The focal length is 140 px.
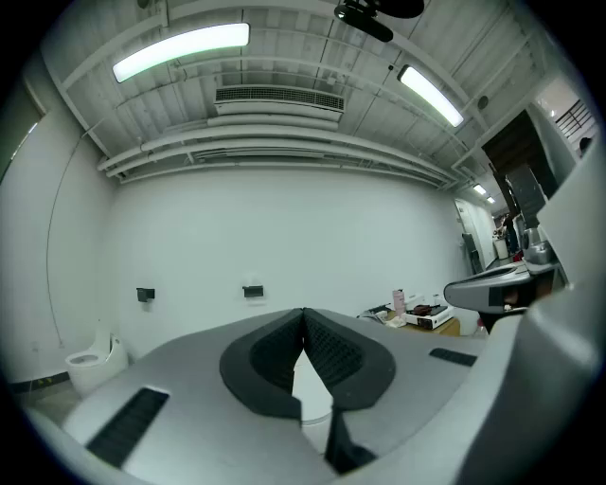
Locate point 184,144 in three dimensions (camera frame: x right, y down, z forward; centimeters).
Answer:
(-133.1, -108.6, 116.3)

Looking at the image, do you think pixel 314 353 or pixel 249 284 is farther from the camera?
pixel 249 284

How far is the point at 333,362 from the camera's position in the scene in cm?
6.7

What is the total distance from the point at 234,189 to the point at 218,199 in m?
0.21

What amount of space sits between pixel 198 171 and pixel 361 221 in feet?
7.13

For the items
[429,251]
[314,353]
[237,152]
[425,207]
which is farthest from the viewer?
[425,207]

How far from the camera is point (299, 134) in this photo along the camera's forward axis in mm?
1312

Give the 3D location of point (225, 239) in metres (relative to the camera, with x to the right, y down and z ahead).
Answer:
(-0.751, -0.009, 1.320)

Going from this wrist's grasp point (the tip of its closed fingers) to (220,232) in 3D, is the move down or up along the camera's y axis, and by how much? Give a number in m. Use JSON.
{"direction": "up", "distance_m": 0.129}

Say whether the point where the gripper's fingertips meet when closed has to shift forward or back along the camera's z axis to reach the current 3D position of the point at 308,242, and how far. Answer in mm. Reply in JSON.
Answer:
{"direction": "forward", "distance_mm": 1362}

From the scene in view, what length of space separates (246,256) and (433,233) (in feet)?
9.50

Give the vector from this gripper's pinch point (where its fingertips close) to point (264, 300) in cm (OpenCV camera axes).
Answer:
(-34.3, 49.8, 110.7)

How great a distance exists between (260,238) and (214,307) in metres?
0.79

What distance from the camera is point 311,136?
1.36 m

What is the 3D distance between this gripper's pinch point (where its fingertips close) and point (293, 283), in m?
1.26

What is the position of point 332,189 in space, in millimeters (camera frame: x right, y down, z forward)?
(403, -649, 1765)

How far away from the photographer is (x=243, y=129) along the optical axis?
115.3cm

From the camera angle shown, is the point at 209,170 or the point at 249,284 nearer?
the point at 249,284

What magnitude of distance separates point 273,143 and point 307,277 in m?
1.46

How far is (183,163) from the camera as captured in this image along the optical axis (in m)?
1.44

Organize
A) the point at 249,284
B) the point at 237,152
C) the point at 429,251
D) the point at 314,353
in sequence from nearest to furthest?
the point at 314,353
the point at 249,284
the point at 237,152
the point at 429,251

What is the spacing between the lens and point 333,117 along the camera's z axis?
127.6cm

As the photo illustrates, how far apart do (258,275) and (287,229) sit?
1.764ft

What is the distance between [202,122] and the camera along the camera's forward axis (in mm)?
1129

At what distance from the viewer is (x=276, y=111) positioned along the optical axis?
45.52 inches

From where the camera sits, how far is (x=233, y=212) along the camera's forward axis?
142.0 centimetres
